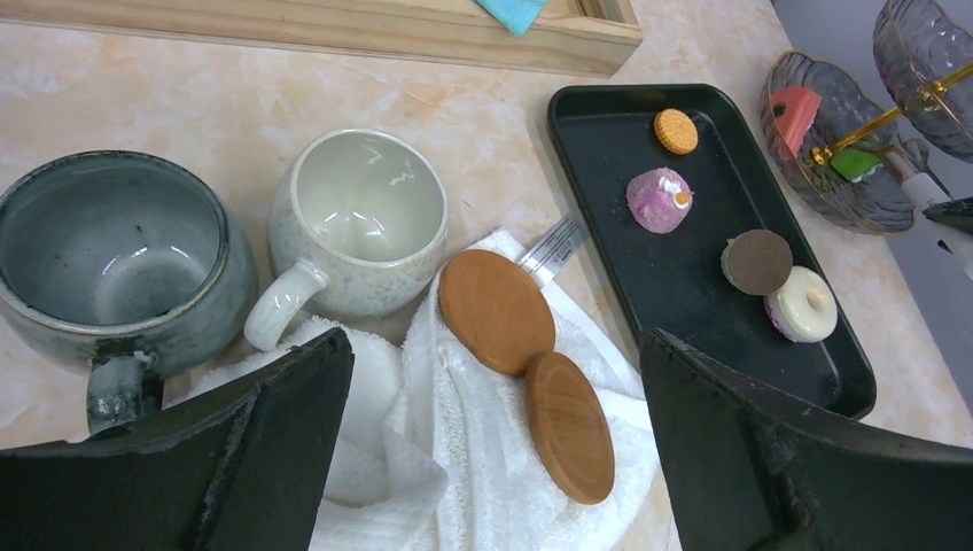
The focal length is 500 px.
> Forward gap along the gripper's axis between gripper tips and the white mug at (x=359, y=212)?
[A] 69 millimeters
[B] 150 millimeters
[B]
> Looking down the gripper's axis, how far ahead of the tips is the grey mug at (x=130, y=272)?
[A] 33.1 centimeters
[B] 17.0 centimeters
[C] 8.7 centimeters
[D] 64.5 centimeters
[C]
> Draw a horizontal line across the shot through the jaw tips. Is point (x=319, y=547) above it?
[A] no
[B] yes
[A]
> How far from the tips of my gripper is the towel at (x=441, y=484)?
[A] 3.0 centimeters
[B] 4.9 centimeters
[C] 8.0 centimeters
[C]
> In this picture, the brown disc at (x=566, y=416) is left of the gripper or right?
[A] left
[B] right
[B]
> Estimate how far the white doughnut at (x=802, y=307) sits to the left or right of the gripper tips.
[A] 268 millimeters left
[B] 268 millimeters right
[B]
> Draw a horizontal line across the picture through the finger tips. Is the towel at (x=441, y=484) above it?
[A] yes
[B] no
[B]
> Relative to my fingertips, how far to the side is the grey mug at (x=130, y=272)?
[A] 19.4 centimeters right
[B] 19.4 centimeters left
[B]
